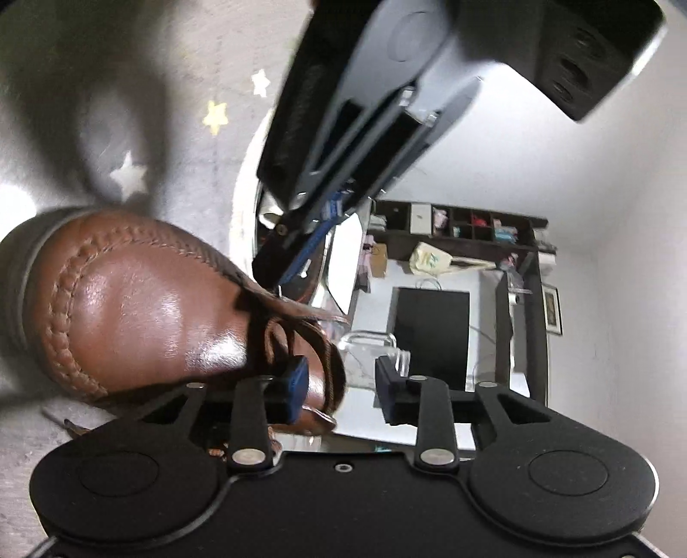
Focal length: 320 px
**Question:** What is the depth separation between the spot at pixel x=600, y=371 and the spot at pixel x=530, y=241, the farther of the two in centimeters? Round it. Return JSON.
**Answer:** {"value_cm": 54}

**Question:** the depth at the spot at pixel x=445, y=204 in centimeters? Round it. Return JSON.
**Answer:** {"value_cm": 277}

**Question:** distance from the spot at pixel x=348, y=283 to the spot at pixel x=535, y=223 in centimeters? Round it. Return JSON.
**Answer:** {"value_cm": 278}

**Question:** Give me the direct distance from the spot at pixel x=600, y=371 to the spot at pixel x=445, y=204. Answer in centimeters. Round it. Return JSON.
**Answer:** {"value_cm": 209}

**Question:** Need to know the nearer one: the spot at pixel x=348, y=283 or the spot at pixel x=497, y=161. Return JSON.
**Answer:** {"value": "spot at pixel x=348, y=283"}

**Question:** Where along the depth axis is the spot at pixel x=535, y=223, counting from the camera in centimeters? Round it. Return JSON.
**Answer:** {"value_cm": 260}

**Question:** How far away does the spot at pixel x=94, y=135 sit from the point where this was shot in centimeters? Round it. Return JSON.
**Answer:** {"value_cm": 9}

